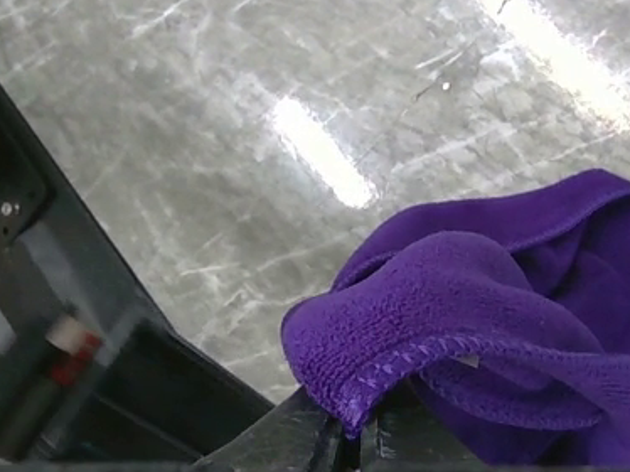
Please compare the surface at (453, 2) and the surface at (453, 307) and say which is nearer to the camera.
the surface at (453, 307)
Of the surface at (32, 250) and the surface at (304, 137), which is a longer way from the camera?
the surface at (32, 250)
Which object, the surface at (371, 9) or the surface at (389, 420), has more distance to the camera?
the surface at (371, 9)
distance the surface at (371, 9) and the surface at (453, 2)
roughly 2.1 inches
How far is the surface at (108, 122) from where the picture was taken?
roughly 20.5 inches
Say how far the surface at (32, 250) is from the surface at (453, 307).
roughly 19.3 inches
